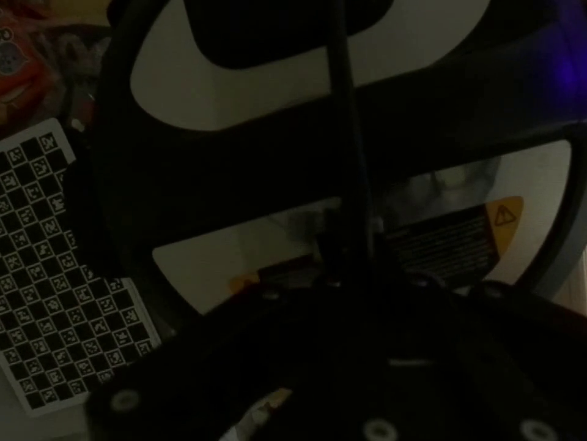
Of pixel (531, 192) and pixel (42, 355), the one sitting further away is pixel (42, 355).
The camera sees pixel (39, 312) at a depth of 490 mm.
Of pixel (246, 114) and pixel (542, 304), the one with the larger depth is pixel (246, 114).
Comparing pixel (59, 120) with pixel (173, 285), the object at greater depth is pixel (59, 120).
